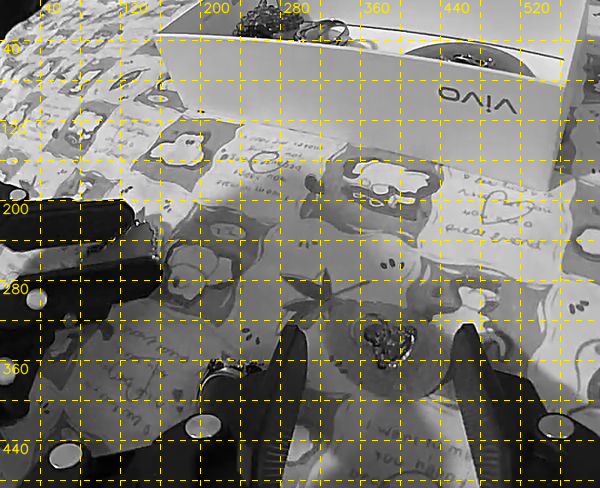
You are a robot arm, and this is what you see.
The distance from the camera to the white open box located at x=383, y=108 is 0.160 m.
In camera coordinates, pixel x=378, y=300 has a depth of 0.139 m.
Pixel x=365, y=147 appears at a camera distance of 0.181 m.
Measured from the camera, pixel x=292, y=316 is 0.143 m away.
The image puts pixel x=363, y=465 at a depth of 0.109 m.
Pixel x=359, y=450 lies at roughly 0.112 m from the camera.
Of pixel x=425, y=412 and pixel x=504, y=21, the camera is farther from pixel x=504, y=21.
